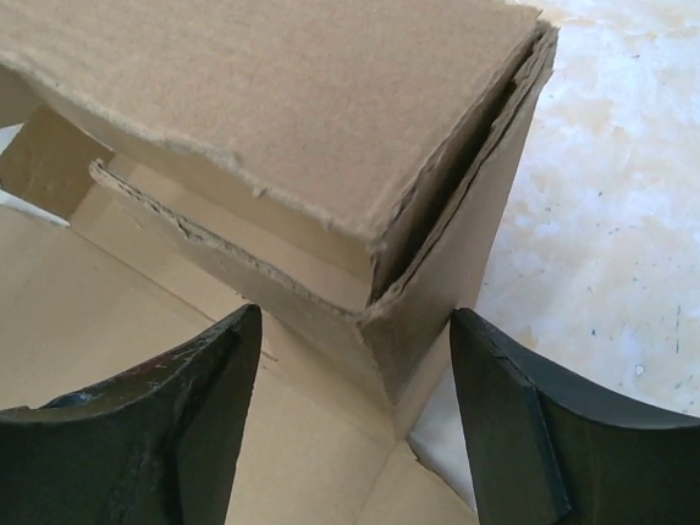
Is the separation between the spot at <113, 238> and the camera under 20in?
yes
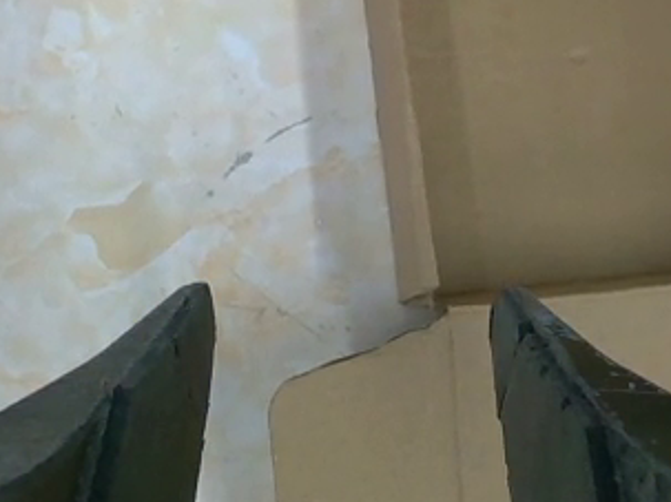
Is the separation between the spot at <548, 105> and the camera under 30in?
yes
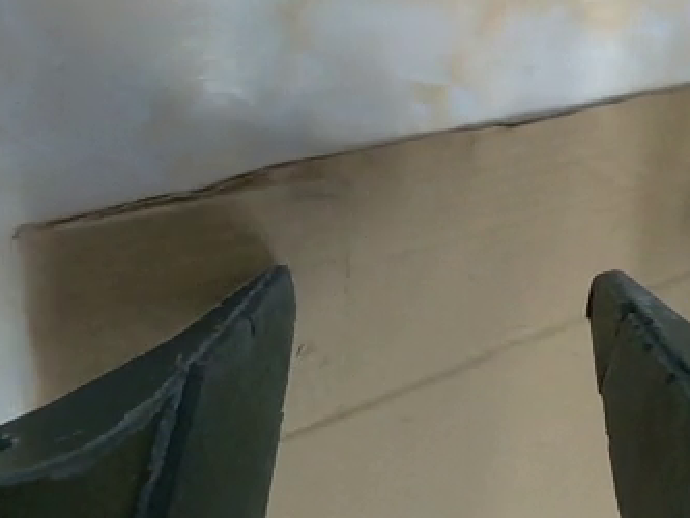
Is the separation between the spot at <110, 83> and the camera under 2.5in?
no
